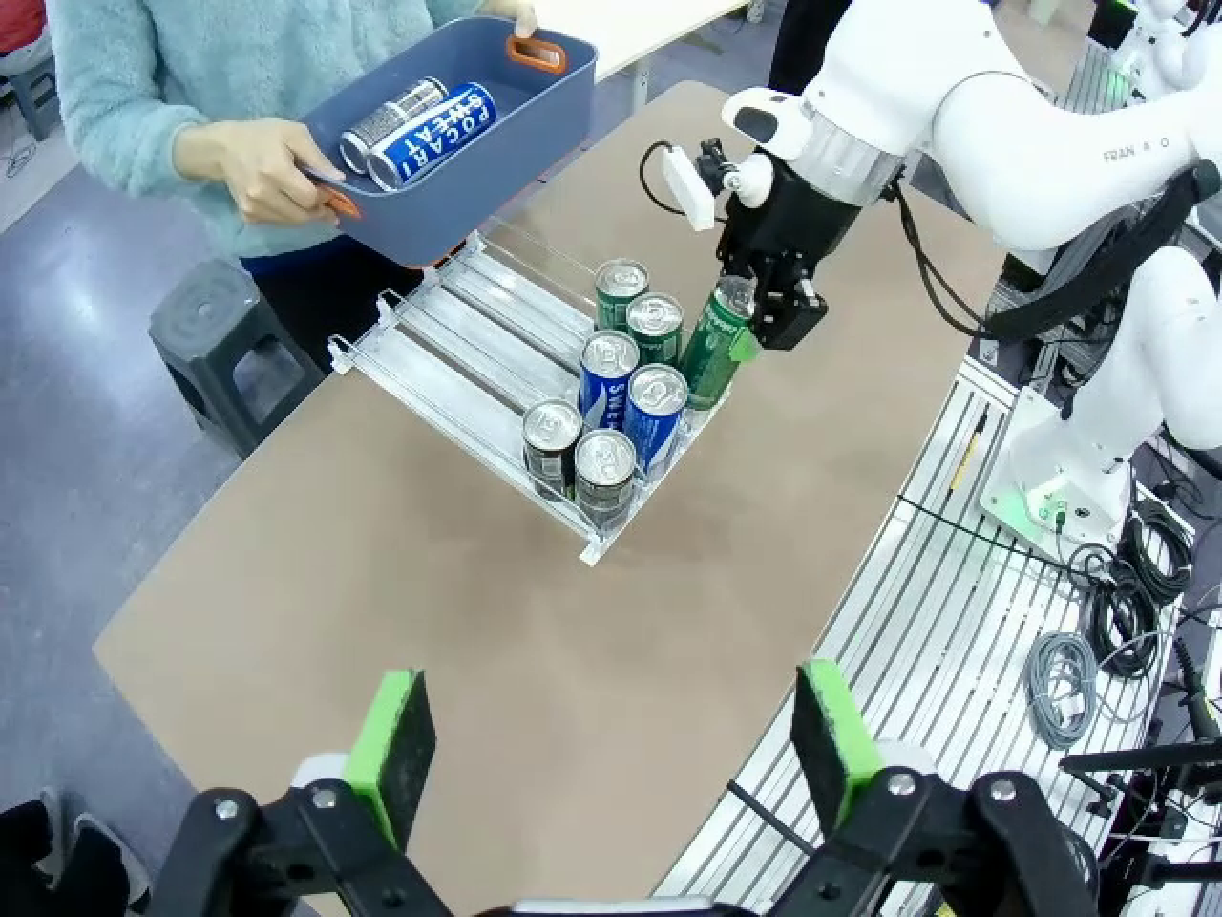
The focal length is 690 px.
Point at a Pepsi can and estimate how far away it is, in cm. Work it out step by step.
Pixel: (655, 386)
Opposite edges: (627, 421), (680, 426)
Span in pixels = sqrt((680 - 627)^2 + (426 - 421)^2) = 53 px
True span ≈ 4.7 cm
Distance from the camera = focal length * true span / span in pixels = 690 * 4.7 / 53 = 61.2 cm
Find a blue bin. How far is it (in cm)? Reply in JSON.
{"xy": [413, 220], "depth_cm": 55.4}
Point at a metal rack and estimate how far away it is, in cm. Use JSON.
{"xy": [482, 344], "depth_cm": 76.0}
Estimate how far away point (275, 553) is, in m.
0.646
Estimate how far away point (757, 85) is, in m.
2.498
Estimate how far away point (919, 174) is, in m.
2.318
